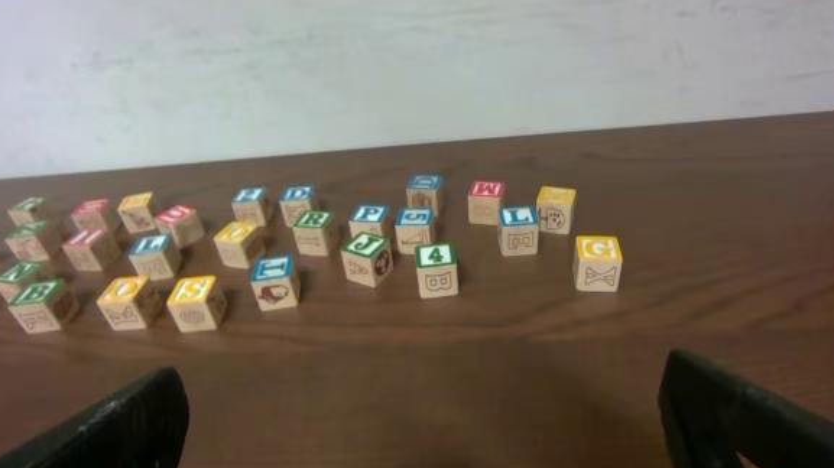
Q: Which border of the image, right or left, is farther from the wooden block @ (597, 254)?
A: left
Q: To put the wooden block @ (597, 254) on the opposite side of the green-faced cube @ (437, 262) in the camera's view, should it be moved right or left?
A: left
